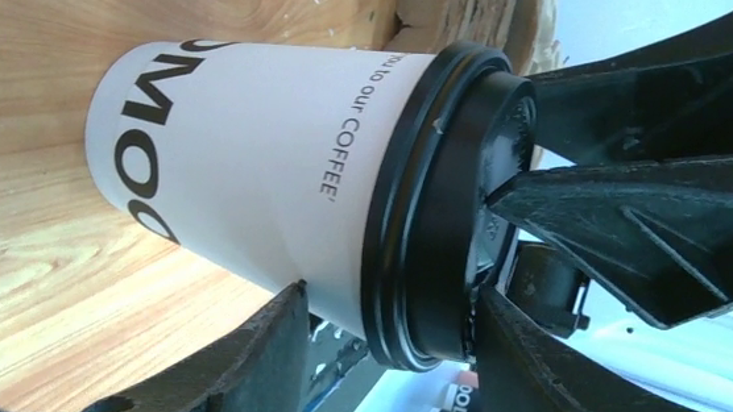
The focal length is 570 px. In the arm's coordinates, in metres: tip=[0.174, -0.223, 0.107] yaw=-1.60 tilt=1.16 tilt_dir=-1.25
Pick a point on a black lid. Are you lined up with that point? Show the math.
Black lid: at (438, 242)
Going straight down, the gripper lands at: (153, 221)
Gap right in the picture ~ -0.008 m, after correcting for the viewing angle (in raw pixels, the point is right of the landing spot)
Gap up in the picture ~ 0.026 m, after correcting for the viewing angle (in raw pixels, the point is below the landing spot)
Picture right, in the arm's axes = (cos(yaw), sin(yaw)) = (cos(-1.60), sin(-1.60)) = (-0.029, -1.000)
Picture up, in the arm's axes = (-sin(yaw), cos(yaw)) = (1.000, -0.029)
Move = gap right * picture right + gap up * picture up = -0.008 * (-0.029, -1.000) + 0.026 * (1.000, -0.029) = (0.026, 0.007) m
New position = tip + move = (0.174, -0.223) + (0.026, 0.007) = (0.200, -0.216) m
Distance to move = sqrt(0.026**2 + 0.007**2) = 0.027 m
Lined up (within 0.02 m)? 0.027 >= 0.02, so no
